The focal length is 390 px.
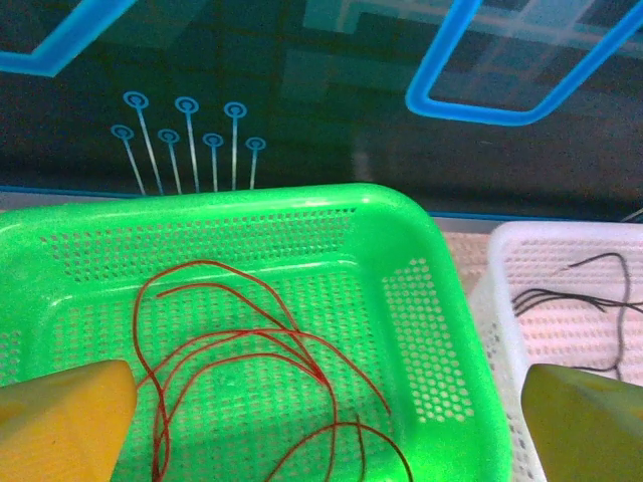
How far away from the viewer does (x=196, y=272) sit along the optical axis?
35.9 centimetres

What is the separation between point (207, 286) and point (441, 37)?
10.95 inches

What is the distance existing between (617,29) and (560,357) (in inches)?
12.31

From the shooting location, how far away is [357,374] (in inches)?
14.28

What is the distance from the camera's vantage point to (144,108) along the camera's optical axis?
11.86 inches

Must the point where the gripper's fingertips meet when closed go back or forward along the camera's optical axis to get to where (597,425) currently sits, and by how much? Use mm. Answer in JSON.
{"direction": "back", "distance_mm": 24}

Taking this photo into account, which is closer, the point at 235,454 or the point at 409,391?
the point at 235,454

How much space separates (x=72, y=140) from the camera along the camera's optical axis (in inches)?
13.01

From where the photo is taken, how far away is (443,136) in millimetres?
350

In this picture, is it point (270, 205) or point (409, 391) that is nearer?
point (270, 205)

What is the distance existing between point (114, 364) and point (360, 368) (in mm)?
305

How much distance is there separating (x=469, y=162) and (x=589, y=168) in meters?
0.138

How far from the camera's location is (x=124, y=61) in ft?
0.858

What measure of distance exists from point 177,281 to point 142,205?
0.311 feet

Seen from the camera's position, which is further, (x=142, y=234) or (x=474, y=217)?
(x=474, y=217)

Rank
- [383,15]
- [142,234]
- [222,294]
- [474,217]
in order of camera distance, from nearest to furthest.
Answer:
[383,15], [142,234], [222,294], [474,217]

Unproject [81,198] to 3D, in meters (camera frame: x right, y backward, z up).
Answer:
(-0.240, -0.388, 0.042)

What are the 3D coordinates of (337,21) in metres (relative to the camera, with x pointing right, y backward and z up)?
(0.010, -0.243, 0.137)

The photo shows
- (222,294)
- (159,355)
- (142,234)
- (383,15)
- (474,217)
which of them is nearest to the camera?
(383,15)

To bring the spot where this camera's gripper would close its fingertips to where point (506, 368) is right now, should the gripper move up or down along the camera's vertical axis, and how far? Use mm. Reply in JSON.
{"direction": "down", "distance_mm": 64}

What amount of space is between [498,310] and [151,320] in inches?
11.59

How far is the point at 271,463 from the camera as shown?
31.9 centimetres

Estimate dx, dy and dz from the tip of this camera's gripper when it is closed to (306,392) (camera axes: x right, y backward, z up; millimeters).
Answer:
(-14, -254, -101)

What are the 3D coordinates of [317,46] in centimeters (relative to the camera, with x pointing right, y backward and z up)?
(-0.2, -25.9, 12.9)

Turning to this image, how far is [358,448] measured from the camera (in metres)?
0.337

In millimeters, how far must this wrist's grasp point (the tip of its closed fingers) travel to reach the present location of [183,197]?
239

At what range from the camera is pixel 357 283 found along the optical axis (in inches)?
15.67
